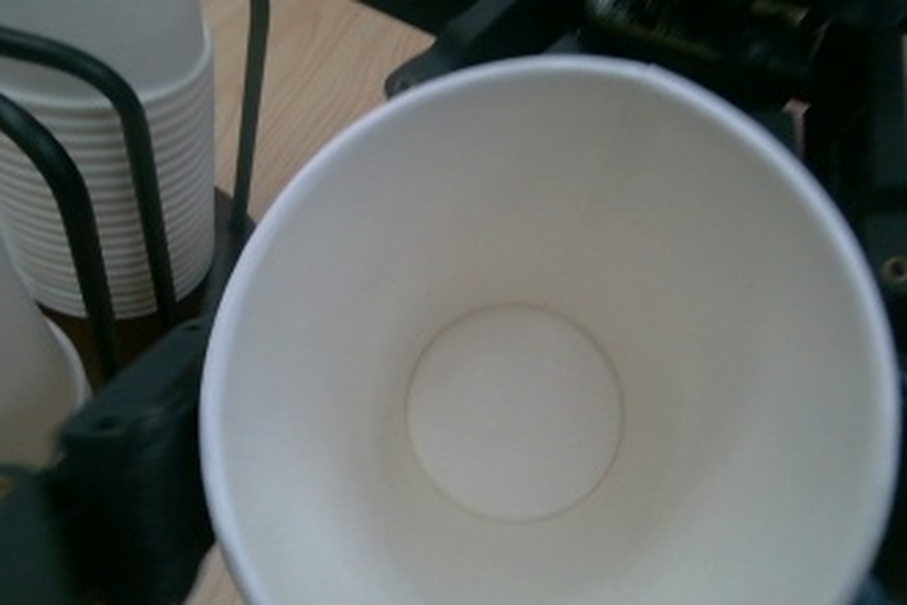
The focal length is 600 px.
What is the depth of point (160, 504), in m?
0.064
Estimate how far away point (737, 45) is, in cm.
12.8
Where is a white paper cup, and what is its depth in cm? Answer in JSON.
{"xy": [548, 383], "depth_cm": 11.2}
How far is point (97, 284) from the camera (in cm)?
15.0
